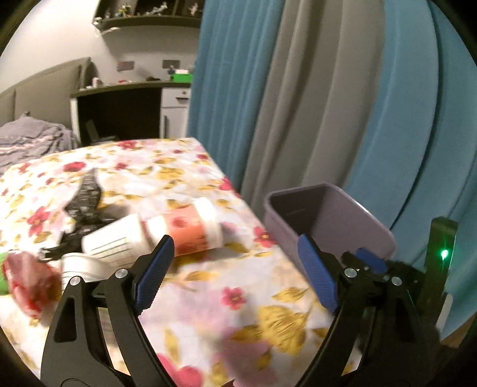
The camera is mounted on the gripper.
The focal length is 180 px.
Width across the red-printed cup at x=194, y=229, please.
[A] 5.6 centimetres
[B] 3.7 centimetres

A

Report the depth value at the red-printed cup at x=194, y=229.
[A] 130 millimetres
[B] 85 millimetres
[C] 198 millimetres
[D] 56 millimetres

C

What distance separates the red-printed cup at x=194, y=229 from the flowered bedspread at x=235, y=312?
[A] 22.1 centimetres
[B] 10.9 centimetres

B

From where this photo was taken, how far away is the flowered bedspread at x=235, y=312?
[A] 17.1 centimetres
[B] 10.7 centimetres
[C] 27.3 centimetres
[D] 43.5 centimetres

A

